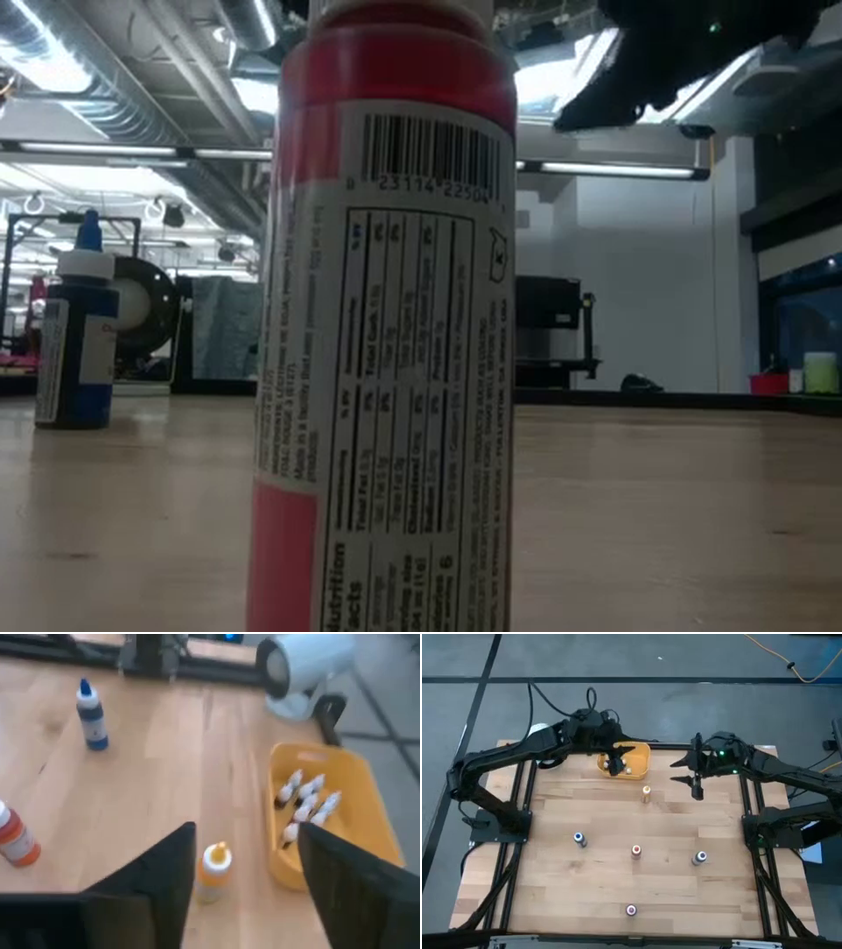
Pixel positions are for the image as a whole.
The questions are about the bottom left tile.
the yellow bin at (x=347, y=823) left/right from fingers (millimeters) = right 183
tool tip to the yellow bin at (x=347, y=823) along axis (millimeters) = 277
